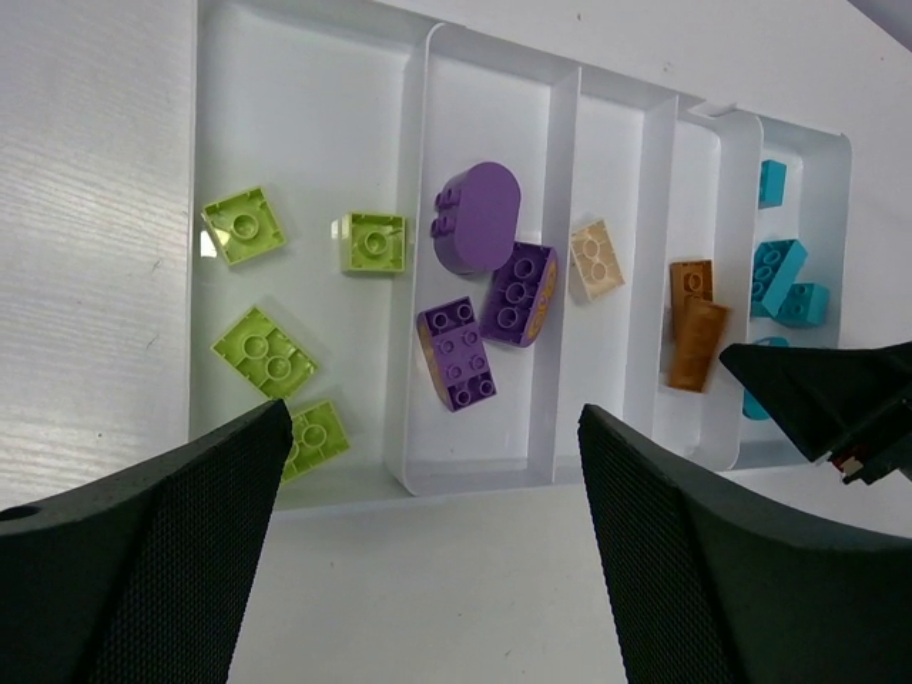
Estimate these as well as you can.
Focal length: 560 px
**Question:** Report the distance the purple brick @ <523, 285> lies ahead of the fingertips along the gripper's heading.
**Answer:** The purple brick @ <523, 285> is 16.5 cm ahead.

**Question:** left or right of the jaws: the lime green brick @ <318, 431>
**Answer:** Left.

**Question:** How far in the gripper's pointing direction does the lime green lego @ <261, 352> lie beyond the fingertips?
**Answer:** Roughly 9.9 cm.

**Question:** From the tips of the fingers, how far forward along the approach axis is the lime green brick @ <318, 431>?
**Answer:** Approximately 7.5 cm.

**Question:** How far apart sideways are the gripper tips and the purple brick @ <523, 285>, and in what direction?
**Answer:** Estimate: 4.6 cm to the right.

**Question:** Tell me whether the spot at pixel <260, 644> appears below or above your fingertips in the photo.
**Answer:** The spot at pixel <260, 644> appears below the fingertips in the photo.

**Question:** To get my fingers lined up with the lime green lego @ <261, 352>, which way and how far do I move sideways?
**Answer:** 9.6 cm to the left.

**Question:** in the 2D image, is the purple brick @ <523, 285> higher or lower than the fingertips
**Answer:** The purple brick @ <523, 285> is higher in the 2D image.

